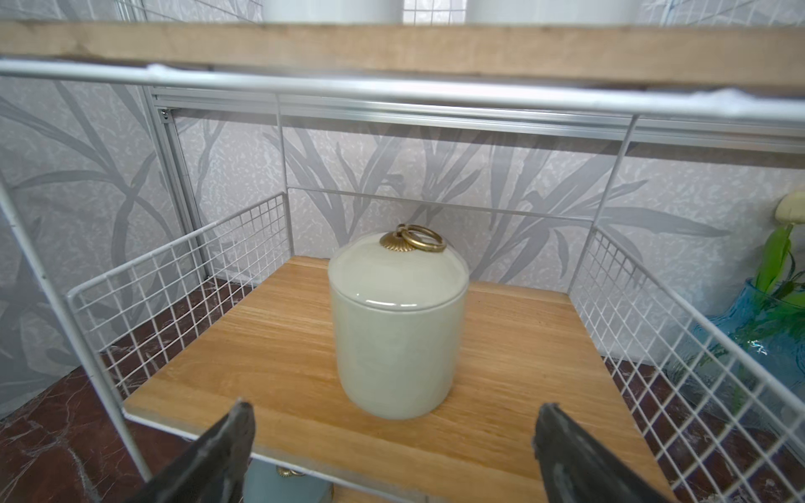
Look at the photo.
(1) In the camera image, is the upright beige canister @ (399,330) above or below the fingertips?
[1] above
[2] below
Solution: 1
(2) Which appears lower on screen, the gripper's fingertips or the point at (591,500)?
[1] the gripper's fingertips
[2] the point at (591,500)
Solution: 2
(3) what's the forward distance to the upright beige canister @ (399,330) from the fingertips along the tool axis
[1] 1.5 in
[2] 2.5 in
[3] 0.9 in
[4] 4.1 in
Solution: 1
